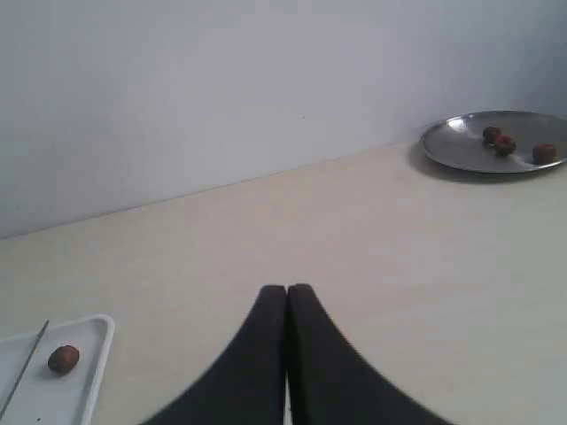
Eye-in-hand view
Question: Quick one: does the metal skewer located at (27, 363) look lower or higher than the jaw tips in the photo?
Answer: Lower.

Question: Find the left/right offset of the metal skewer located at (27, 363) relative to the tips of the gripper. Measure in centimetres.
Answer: Left: 23.1 cm.

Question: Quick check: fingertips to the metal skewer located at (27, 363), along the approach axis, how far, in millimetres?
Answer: About 225 mm.

